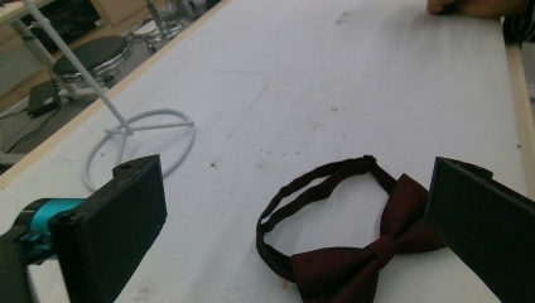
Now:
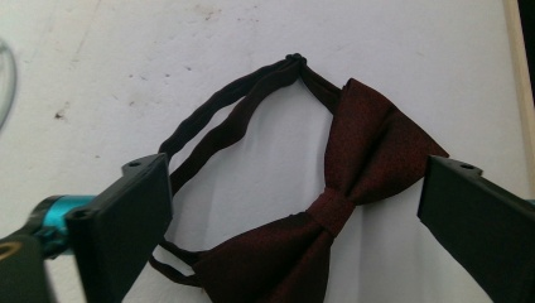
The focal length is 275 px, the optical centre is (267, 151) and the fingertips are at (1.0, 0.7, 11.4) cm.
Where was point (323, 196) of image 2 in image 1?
[377, 240]
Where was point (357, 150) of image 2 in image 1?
[404, 217]
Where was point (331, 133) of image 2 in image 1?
[387, 204]
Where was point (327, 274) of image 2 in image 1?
[375, 288]
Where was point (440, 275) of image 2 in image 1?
out of view
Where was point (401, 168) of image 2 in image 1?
[433, 234]
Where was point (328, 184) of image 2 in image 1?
[382, 233]
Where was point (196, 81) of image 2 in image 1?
[301, 161]
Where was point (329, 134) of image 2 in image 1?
[386, 205]
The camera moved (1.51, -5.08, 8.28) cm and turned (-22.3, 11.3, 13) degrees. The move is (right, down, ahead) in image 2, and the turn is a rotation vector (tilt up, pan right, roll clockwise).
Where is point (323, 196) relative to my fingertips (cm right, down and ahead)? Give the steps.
In image 1: (377, 240)
Lens distortion: small
With the camera's turn undone = (377, 240) rotated by (22.3, -11.3, -13) degrees = (319, 110)
Disparity in y = 110 − 196 = -86 px
Pixels from centre = 110 − 151 = -41 px
Depth = (focal length × move down − pixels from centre × move ahead) / disparity = (275 × (-5.08) − (-41) × 8.28) / (-86) = (-1397 − (-339.48)) / (-86) = -1057.52 / (-86) = 12.3 cm
Right of the camera = (x − centre x) × depth / focal length = (323 − 267) × 12.3 / 275 = 2.5 cm
Down from the camera = (y − centre y) × depth / focal length = (196 − 151) × 12.3 / 275 = 2.0 cm
Offset = (right, down, depth) − fingertips = (2.5, 2.0, 12.3) − (1.0, 0.7, 11.4) = (1.5, 1.3, 0.9) cm
Between the fingers? maybe
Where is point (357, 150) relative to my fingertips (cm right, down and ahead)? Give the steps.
In image 1: (404, 217)
Lens distortion: small
With the camera's turn undone = (404, 217) rotated by (22.3, -11.3, -13) degrees = (340, 84)
Disparity in y = 84 − 150 = -66 px
Pixels from centre = 84 − 151 = -67 px
Depth = (focal length × move down − pixels from centre × move ahead) / disparity = (275 × (-5.08) − (-67) × 8.28) / (-66) = (-1397 − (-554.76)) / (-66) = -842.24 / (-66) = 12.8 cm
Right of the camera = (x − centre x) × depth / focal length = (357 − 267) × 12.8 / 275 = 4.2 cm
Down from the camera = (y − centre y) × depth / focal length = (150 − 151) × 12.8 / 275 = 0.0 cm
Offset = (right, down, depth) − fingertips = (4.2, 0.0, 12.8) − (1.0, 0.7, 11.4) = (3.2, -0.7, 1.4) cm
Between the fingers? no
